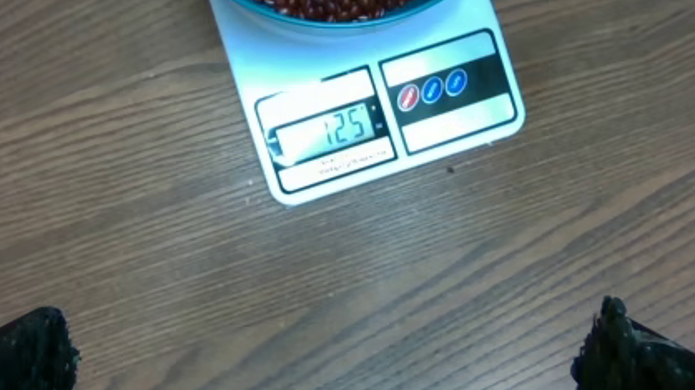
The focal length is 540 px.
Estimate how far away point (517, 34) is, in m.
0.329
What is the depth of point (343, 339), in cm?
30.9
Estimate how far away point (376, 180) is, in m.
0.318
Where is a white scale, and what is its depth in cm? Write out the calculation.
Position in the image: (371, 100)
Edges: (241, 99), (496, 21)
Size in the image = √((496 − 241)² + (99 − 21)²) = 267 px
Real size ≈ 15.1 cm
Distance from the camera = focal length × real size ÷ size in the image = 540 × 15.1 ÷ 267 = 30.5 cm
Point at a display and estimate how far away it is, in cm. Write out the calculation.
Position in the image: (338, 130)
Edges: (281, 148), (369, 119)
Size in the image = √((369 − 281)² + (148 − 119)²) = 93 px
Real size ≈ 5.2 cm
Distance from the camera = focal length × real size ÷ size in the image = 540 × 5.2 ÷ 93 = 30.2 cm
